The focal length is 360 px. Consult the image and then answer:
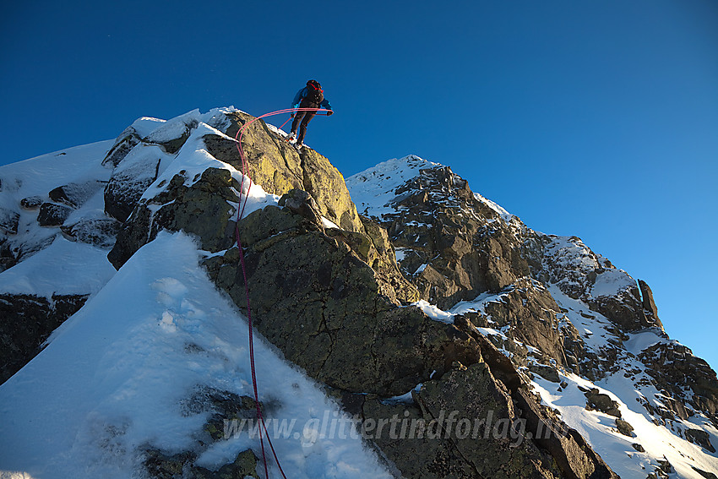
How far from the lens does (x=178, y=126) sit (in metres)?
19.9

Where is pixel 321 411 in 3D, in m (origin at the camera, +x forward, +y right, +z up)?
(8.05, -0.85, -3.89)

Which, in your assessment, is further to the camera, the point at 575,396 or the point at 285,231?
the point at 575,396

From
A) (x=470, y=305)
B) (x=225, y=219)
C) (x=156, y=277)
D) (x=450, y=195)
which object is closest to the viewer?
(x=156, y=277)

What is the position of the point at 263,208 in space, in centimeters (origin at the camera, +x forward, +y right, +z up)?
(1147, -308, 101)

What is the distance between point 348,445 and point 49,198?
22.1m

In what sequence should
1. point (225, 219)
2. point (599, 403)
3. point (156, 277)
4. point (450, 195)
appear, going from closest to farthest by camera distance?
point (156, 277)
point (225, 219)
point (599, 403)
point (450, 195)

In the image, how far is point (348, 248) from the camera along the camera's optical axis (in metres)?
10.4

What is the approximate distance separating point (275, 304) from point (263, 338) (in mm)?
937

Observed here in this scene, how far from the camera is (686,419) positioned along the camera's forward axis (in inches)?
2084

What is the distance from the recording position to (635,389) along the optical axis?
54.4 metres

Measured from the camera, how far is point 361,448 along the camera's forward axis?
295 inches

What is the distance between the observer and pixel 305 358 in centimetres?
896

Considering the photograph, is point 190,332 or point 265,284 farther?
point 265,284

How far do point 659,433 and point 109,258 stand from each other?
60826 mm

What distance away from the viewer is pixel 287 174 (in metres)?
17.0

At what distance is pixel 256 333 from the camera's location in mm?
9461

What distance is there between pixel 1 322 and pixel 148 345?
9.38m

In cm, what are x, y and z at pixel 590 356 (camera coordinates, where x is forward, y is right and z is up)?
(5884, 3826, -1937)

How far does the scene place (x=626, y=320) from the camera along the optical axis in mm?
74250

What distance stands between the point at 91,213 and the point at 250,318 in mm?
15064

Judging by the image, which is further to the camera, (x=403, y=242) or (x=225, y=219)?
(x=403, y=242)

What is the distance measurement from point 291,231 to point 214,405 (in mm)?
5017
